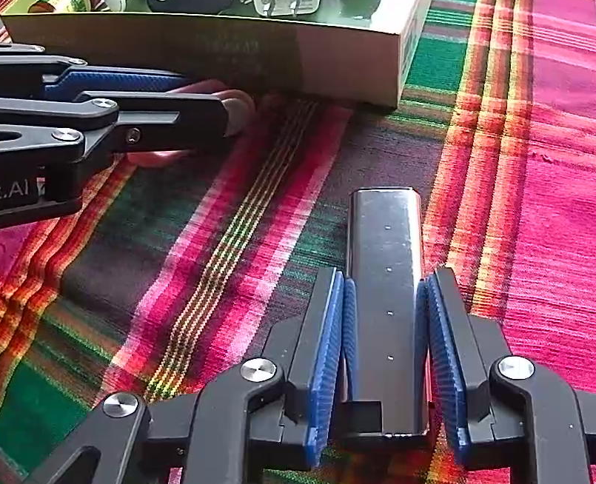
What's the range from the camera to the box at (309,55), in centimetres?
Approximately 16.0 centimetres
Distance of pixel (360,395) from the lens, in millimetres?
Approximately 107 millimetres
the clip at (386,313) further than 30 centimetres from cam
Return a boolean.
False
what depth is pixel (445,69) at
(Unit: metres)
Approximately 0.176 metres
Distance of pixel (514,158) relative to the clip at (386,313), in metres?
Approximately 0.079 metres
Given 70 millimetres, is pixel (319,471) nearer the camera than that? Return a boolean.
False
